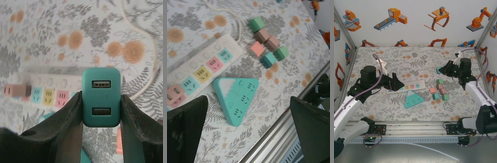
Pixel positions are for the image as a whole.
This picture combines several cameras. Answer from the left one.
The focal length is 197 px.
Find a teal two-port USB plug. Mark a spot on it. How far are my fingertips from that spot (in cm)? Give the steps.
Where the fingertips would meet: pixel (102, 97), depth: about 14.9 cm
Teal two-port USB plug: pixel (100, 84), depth: about 13.0 cm
Forward = object depth - fingertip depth = 13.0 - 14.9 = -1.9 cm
Right of the fingertips: about -0.1 cm
Down from the fingertips: about -1.2 cm
Straight-line distance = sqrt(forward^2 + right^2 + down^2) = sqrt((-1.9)^2 + (-0.1)^2 + (-1.2)^2) = 2.2 cm
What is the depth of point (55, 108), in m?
0.391
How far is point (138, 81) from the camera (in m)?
0.325
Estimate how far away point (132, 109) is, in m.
0.108
